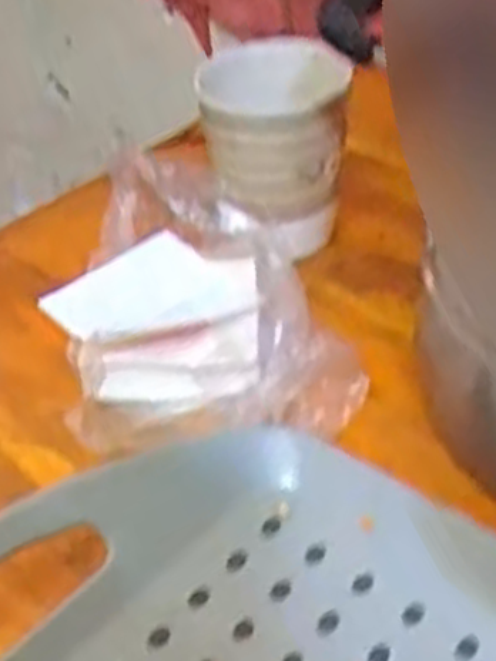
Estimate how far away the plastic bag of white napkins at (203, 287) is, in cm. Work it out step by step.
Edge pixels: (68, 357), (359, 359)
True span ≈ 13.6 cm
Span in pixels = √((359 − 68)² + (359 − 357)²) = 291 px
Focal length ≈ 1040 px
Depth = focal length × true span / span in pixels = 1040 × 13.6 / 291 = 48.6 cm
